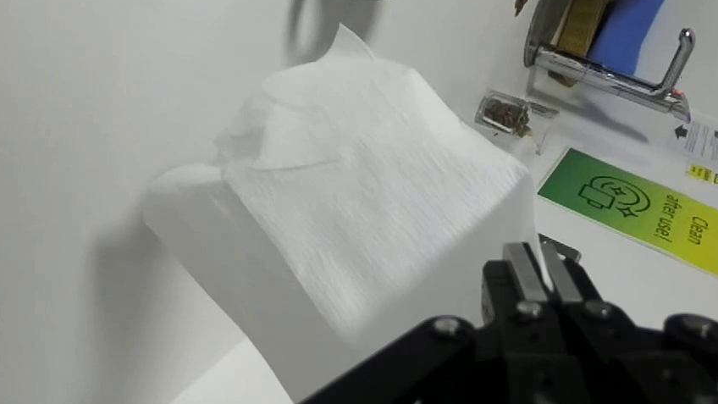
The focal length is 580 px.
How far away does point x=652, y=397 sit from the point where this was shot (millimetres)?
=> 87 millimetres
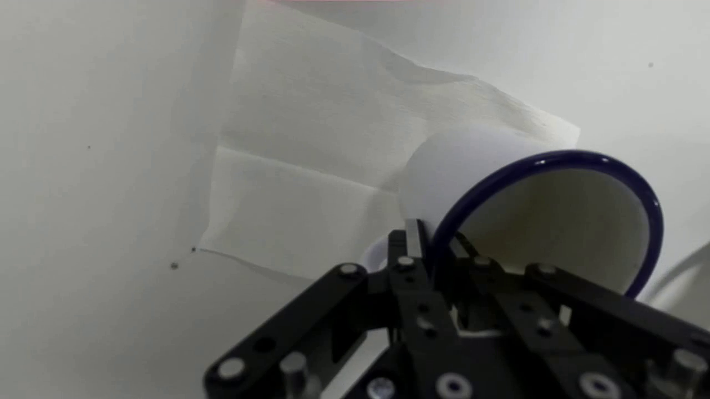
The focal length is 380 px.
How far away does the paper towel at x=299, y=122 sit from the point where this was shot (millimetres)?
=> 219 millimetres
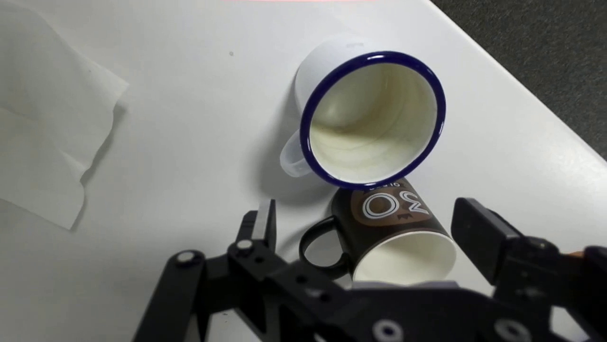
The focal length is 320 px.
How far away does the dark mug at x=348, y=232 sit from the point where this was shot (millimetres)?
=> 283 millimetres
